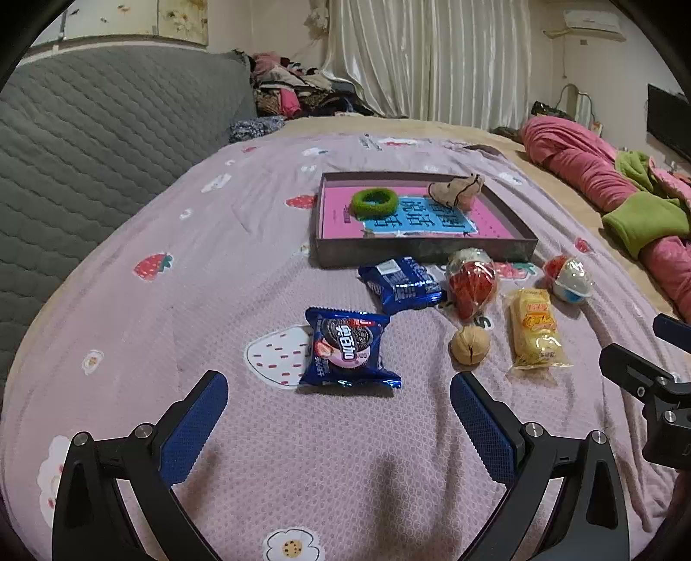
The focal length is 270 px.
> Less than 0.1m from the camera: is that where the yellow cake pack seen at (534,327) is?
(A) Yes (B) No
B
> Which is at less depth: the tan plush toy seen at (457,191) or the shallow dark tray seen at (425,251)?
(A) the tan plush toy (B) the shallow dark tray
B
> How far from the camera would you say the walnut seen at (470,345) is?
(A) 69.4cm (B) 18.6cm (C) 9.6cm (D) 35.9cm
B
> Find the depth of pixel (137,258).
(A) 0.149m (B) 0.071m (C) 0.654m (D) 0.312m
D
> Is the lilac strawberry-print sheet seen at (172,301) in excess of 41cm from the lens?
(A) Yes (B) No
B
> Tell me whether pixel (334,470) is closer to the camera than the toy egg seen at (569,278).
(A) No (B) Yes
B
